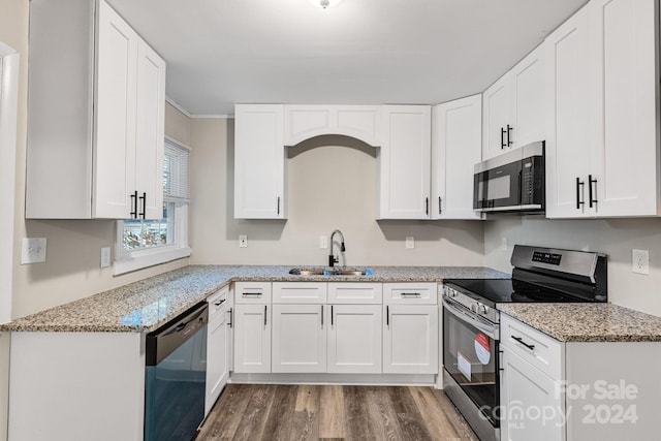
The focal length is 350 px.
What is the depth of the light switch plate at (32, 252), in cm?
162.5
